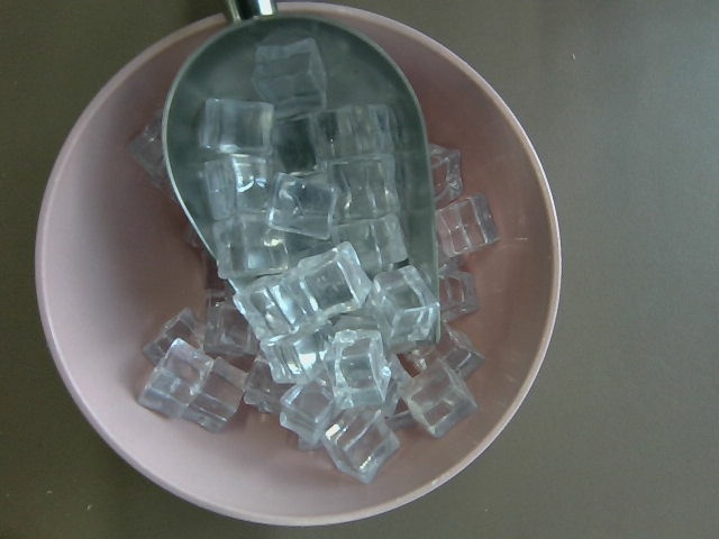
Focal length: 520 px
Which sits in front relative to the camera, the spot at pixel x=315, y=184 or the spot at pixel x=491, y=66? The spot at pixel x=315, y=184
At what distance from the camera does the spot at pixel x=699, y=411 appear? About 310 millimeters
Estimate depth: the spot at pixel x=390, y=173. About 211 millimeters
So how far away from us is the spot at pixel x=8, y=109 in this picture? About 287 millimeters
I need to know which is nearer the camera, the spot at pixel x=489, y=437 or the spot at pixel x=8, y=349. The spot at pixel x=489, y=437
